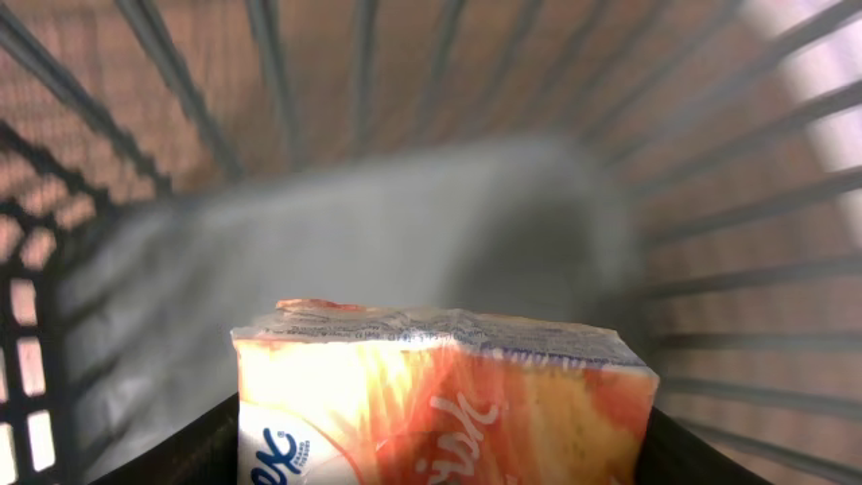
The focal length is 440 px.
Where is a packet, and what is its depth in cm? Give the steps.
Position in the image: (428, 396)
Edges: (240, 392), (653, 392)
Span in the image = 653 - 240 = 413 px
Actual span ≈ 6.3 cm
Distance = focal length × actual span / span in the image = 440 × 6.3 / 413 = 6.7 cm
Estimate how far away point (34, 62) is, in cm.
14.2
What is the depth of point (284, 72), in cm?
18.2
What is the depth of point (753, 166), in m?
0.226
